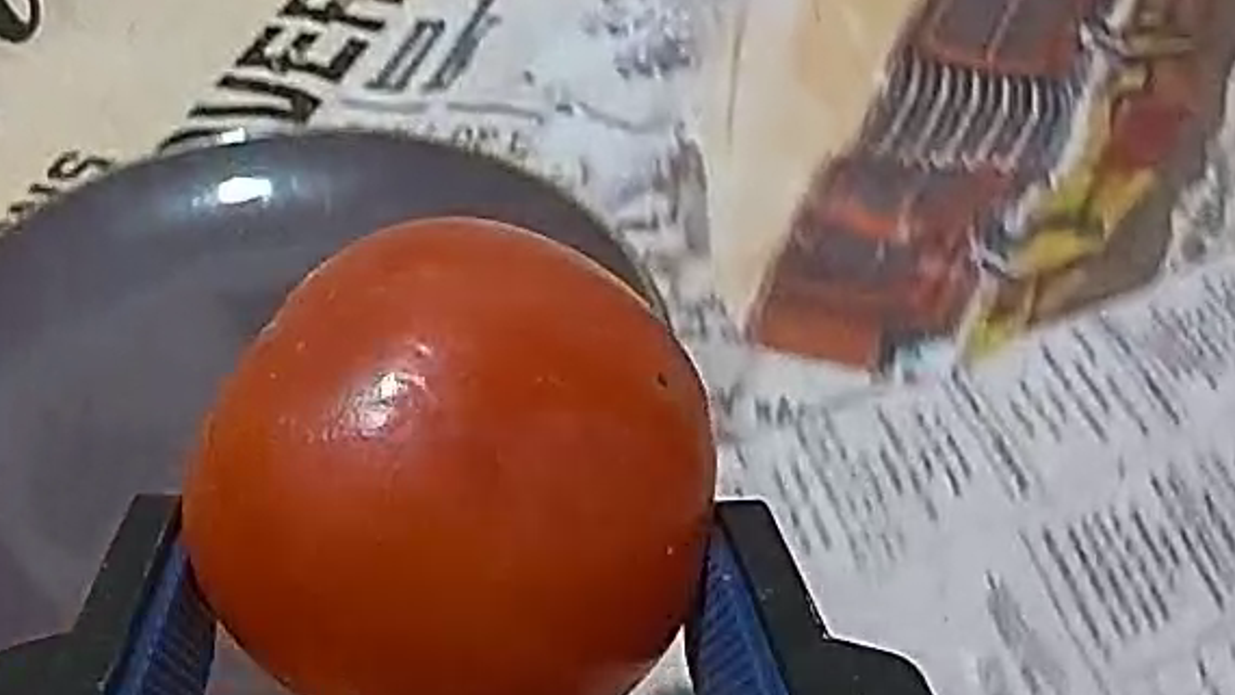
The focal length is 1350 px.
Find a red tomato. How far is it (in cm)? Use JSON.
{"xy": [458, 464], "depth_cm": 10.1}
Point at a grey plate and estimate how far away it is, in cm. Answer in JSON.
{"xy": [48, 386], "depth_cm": 32.9}
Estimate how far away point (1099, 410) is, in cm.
28.5
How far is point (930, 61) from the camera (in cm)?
39.9
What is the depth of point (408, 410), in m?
0.10
